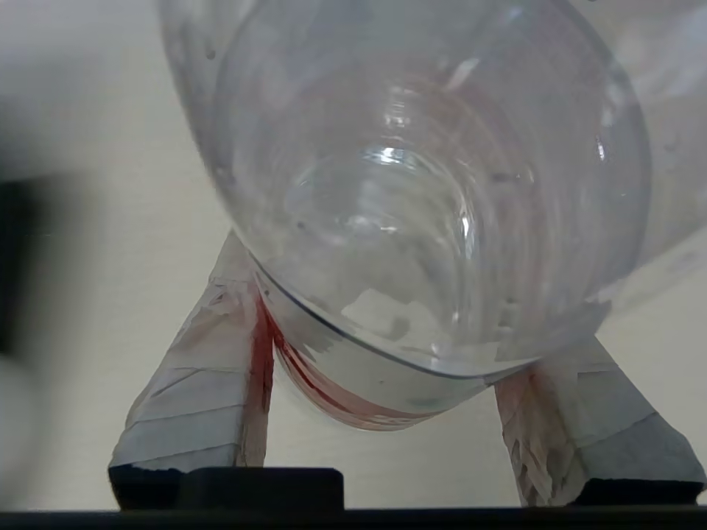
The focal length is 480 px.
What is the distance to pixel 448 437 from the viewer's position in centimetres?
24.4

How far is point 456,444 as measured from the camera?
0.796 ft

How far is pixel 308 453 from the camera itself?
9.32 inches

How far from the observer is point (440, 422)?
247 mm

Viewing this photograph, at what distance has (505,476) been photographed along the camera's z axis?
0.236m

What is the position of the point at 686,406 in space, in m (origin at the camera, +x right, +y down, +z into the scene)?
(0.177, 0.075, 0.255)

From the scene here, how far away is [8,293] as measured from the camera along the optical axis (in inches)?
10.45

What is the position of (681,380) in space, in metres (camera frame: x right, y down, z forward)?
(0.178, 0.063, 0.260)

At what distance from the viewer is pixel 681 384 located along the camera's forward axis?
0.852 ft

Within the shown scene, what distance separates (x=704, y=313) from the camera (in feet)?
0.911

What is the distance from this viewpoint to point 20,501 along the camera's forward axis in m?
0.219

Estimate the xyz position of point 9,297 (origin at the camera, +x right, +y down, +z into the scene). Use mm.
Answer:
(-199, 19, 265)
